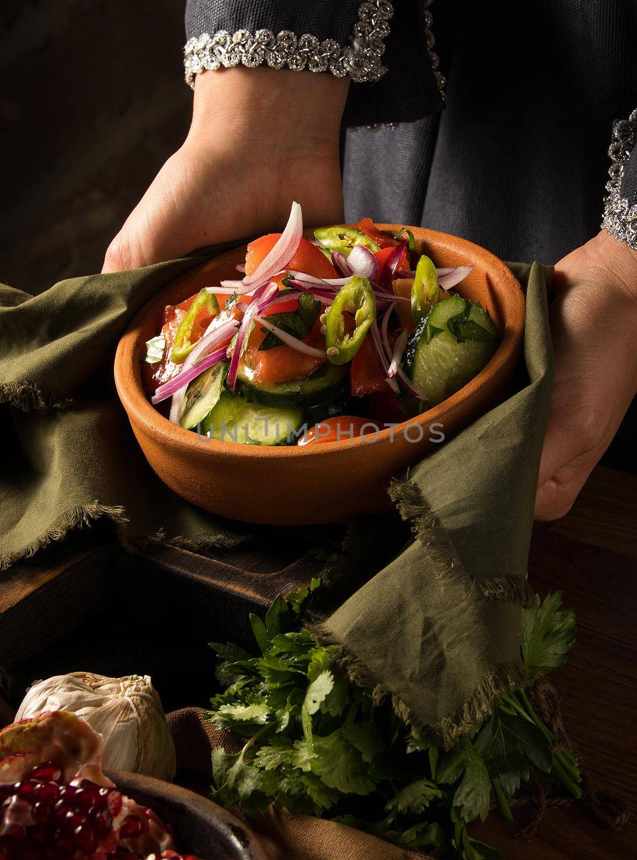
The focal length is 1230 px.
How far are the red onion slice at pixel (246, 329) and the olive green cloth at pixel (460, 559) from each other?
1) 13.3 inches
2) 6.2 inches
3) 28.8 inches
2) 6.2 inches
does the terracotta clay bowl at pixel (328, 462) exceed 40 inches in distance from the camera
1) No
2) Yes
1) No
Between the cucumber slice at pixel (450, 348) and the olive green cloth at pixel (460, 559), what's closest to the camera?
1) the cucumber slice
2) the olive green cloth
2) the olive green cloth
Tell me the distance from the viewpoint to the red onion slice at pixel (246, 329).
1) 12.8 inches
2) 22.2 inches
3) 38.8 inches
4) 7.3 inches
2) 22.2 inches
